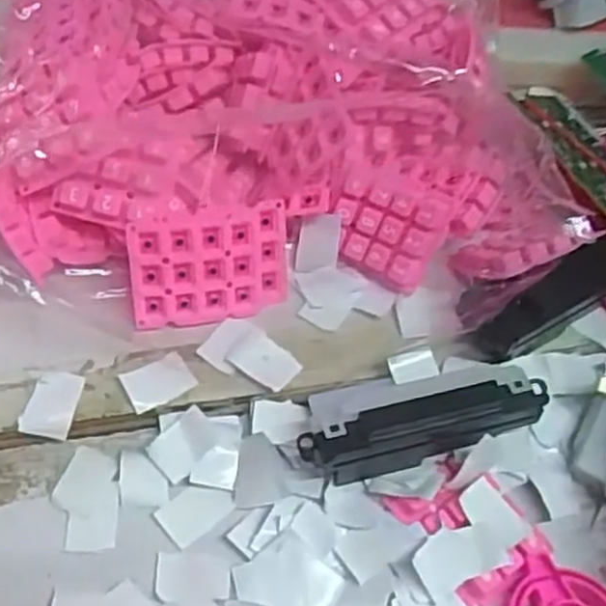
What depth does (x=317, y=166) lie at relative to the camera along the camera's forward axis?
37.1cm

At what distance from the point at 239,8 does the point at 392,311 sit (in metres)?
0.169

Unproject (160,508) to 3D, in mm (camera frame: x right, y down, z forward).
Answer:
(-60, 87, 324)

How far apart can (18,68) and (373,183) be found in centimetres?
17.4

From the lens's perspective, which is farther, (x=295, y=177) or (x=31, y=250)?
(x=295, y=177)

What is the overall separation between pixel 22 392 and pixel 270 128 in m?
0.166

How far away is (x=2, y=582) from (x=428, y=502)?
0.581 ft

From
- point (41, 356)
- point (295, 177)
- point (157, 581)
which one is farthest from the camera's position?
point (295, 177)

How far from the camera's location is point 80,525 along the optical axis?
31.6 cm

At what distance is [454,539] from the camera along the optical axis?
322mm

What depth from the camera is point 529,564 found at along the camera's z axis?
12.74 inches

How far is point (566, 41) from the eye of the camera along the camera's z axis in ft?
1.581

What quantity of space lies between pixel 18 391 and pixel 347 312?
15.7 cm

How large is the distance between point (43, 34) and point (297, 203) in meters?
0.143

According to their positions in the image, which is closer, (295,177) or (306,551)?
(306,551)

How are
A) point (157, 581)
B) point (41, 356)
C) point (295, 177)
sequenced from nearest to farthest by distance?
point (157, 581)
point (41, 356)
point (295, 177)

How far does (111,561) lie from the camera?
310 mm

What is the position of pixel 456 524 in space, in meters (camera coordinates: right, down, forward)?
(0.065, 0.093, 0.329)

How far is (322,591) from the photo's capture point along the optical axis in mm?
312

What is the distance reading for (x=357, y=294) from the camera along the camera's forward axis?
0.382m

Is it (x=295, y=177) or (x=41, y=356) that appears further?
(x=295, y=177)

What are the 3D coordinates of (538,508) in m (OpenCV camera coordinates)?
(0.104, 0.091, 0.347)

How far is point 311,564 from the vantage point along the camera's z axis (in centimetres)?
31.4
